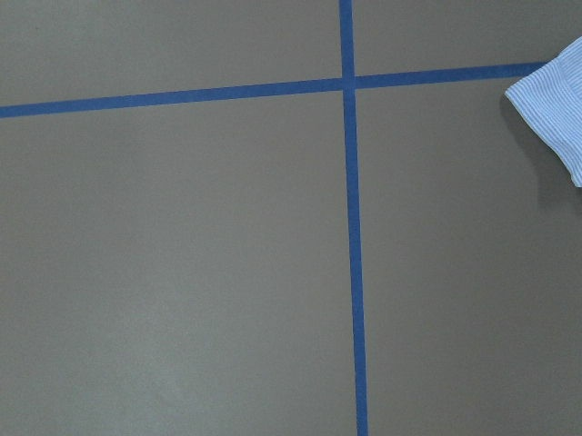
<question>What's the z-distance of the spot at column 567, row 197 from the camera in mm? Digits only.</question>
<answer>335</answer>
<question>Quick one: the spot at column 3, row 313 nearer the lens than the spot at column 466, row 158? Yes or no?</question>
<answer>No</answer>
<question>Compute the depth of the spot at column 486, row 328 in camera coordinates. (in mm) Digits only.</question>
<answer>358</answer>
